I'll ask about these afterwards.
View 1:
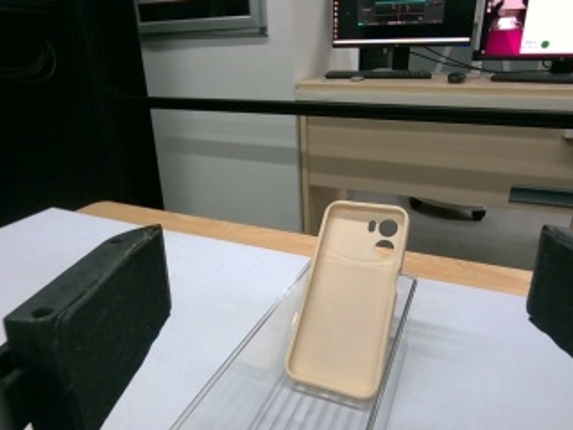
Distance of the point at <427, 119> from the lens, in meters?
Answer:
1.1 meters
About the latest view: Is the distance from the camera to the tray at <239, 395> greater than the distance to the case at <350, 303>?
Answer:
no
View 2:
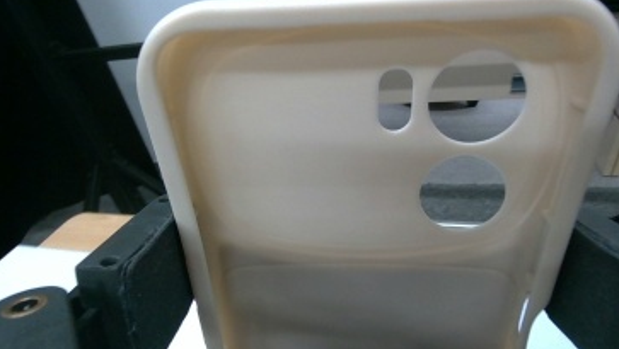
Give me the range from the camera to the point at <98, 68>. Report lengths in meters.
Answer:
1.3 meters
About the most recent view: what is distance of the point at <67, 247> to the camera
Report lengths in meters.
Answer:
0.6 meters
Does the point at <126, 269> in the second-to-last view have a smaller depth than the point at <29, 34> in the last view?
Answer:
yes
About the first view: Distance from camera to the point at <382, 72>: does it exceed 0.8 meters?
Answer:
yes
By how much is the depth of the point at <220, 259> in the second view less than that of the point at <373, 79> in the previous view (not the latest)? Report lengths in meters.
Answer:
1.5 meters
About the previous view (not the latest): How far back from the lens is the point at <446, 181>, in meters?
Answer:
1.4 meters
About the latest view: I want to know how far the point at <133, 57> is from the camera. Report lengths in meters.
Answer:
1.2 meters
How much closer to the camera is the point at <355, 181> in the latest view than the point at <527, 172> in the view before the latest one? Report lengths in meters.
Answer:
1.2 meters
